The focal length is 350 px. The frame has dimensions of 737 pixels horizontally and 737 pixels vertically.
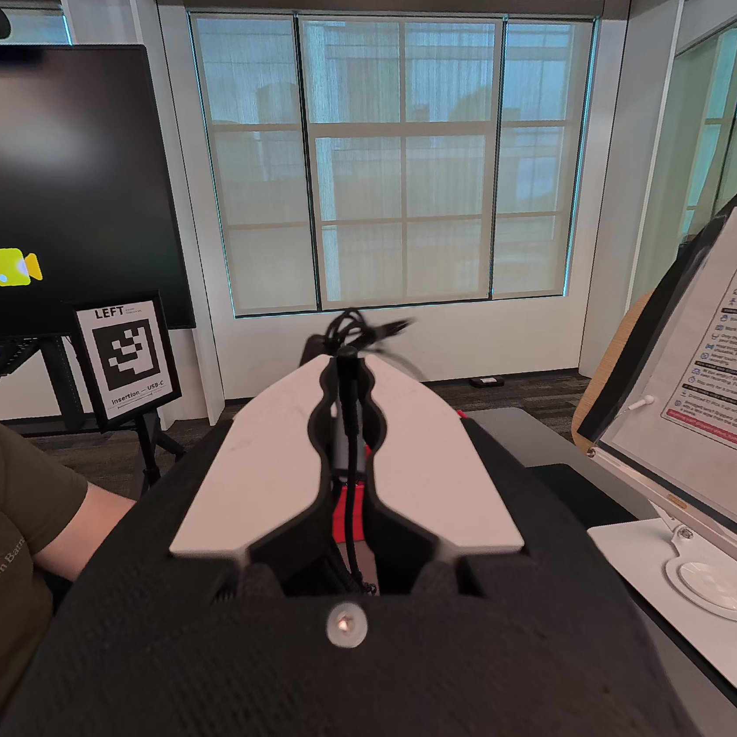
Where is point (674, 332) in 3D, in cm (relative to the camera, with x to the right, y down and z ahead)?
(34.9, -4.1, 42.4)

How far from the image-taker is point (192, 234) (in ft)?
8.432

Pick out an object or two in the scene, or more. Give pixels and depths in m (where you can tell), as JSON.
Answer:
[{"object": "olive sleeve", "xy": [42, 495], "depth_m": 0.373}, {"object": "black screen", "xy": [45, 186], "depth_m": 1.238}, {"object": "white stand", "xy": [706, 390], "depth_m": 0.379}, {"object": "grey plug shell", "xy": [339, 445]}, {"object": "black usb-c cable", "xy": [347, 395]}]

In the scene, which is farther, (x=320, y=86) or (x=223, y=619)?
(x=320, y=86)

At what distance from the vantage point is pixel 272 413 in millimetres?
96

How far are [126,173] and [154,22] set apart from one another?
177.7cm

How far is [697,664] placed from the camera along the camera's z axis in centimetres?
34.9

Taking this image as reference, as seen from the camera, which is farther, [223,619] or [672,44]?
[672,44]

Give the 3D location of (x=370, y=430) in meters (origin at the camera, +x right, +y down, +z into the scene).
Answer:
(0.000, 0.019, 0.104)

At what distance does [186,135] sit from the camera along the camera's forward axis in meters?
2.499

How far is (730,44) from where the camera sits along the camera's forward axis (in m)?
3.051

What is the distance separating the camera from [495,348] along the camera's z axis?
10.981 ft

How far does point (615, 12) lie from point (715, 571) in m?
3.977

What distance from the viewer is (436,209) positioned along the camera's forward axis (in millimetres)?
3030

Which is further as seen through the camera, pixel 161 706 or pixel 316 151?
pixel 316 151

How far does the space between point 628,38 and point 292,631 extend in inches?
165.93

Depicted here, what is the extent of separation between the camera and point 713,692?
12.86 inches

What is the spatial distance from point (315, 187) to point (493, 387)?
2.274 metres
